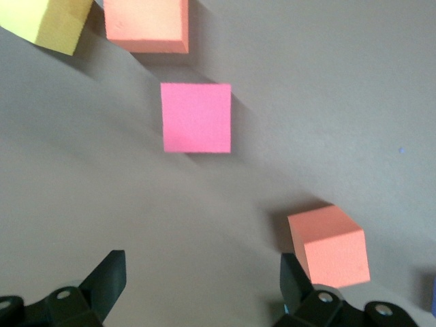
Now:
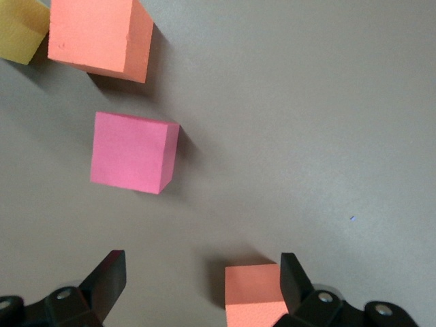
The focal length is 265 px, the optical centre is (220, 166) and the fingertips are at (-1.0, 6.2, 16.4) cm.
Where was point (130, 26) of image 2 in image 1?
out of view
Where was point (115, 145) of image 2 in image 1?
[183, 112]
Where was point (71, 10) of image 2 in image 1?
out of view
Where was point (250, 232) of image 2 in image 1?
[307, 180]
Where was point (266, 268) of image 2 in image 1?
[329, 209]
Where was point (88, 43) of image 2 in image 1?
[144, 18]
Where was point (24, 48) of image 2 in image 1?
[70, 38]
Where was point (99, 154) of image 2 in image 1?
[169, 123]
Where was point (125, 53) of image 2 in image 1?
[180, 20]
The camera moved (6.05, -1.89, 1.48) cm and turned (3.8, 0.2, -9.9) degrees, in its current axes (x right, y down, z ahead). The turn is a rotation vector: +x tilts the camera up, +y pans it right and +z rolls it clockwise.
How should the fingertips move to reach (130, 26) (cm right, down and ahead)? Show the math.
In image 1: out of view, so can't triangulate
Depth by eye ≈ 20.3 cm
Right of the camera = (x − centre x) × depth ÷ focal length = (130 − 220) × 20.3 ÷ 265 = -6.9 cm
Down from the camera = (y − centre y) × depth ÷ focal length = (26 − 166) × 20.3 ÷ 265 = -10.7 cm
Offset = (right, down, depth) − fingertips = (-6.9, -10.7, 20.3) − (-1.0, 6.2, 16.4) = (-5.9, -16.9, 3.9) cm
Would the fingertips close on that exact spot? no
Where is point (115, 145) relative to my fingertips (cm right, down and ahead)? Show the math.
In image 1: (183, 112)
Lens distortion: small
Corrected for the turn = (183, 112) rotated by (-3.8, -0.2, 9.9) degrees = (191, 124)
Parallax in x = 191 − 115 = 76 px
Pixels from centre = 191 − 220 = -29 px
Depth = (focal length × move right − pixels from centre × move ahead) ÷ parallax = (265 × 6.05 − (-29) × 1.48) ÷ 76 = (1603.25 − (-42.92)) ÷ 76 = 1646.17 ÷ 76 = 21.7 cm
Right of the camera = (x − centre x) × depth ÷ focal length = (115 − 220) × 21.7 ÷ 265 = -8.6 cm
Down from the camera = (y − centre y) × depth ÷ focal length = (145 − 166) × 21.7 ÷ 265 = -1.7 cm
Offset = (right, down, depth) − fingertips = (-8.6, -1.7, 21.7) − (-1.0, 6.2, 16.4) = (-7.6, -7.9, 5.3) cm
Would the fingertips close on that exact spot? no
